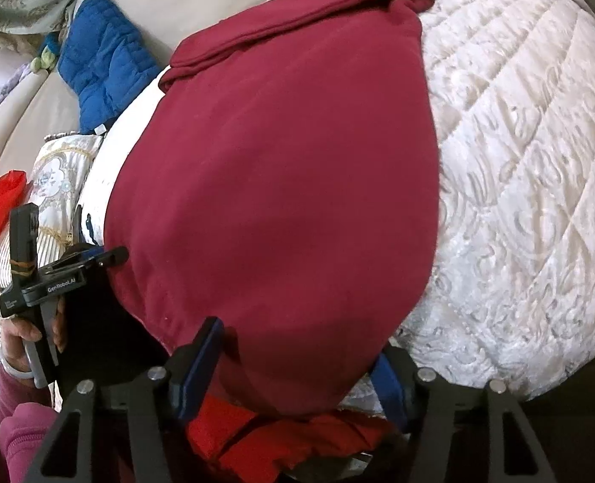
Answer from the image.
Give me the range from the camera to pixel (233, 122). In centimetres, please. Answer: Roughly 15.7 centimetres.
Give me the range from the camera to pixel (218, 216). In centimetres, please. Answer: Roughly 14.4 centimetres.
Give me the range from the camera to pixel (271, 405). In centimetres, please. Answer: Roughly 11.8 centimetres.
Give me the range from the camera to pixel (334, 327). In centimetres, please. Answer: Roughly 10.4 centimetres.
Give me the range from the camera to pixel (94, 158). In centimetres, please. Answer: Roughly 62.5 centimetres.
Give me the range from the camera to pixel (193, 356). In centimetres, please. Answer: Roughly 8.4 centimetres.
